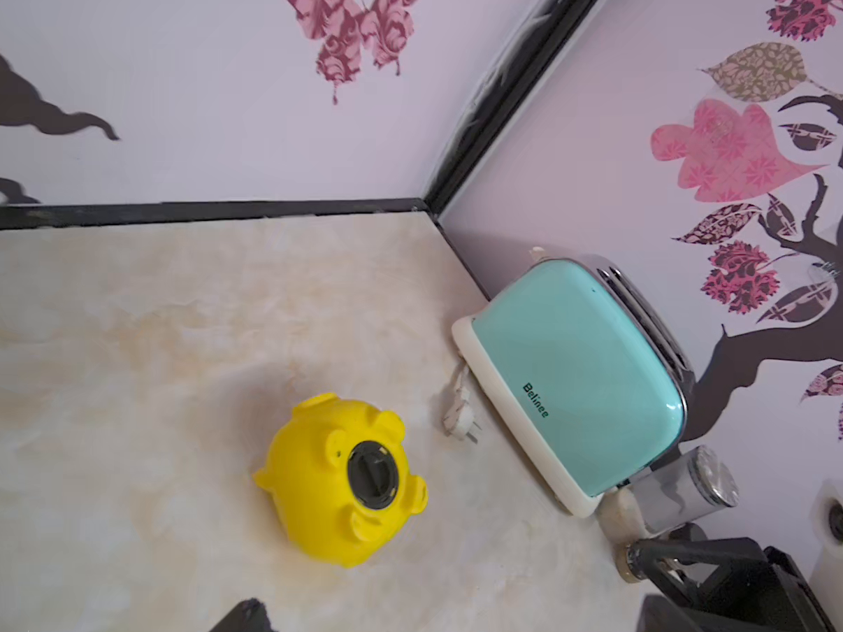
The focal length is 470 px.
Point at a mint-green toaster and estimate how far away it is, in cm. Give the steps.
Pixel: (576, 359)
Endpoints: (516, 280), (649, 464)
Apparent span = √((649 - 516)² + (464 - 280)²) = 227 px
Physical span ≈ 25.1 cm
Depth = focal length × physical span / apparent span = 470 × 25.1 / 227 = 52.0 cm
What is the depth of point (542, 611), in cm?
48.7
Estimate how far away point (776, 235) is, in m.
0.582
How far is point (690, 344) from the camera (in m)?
0.667
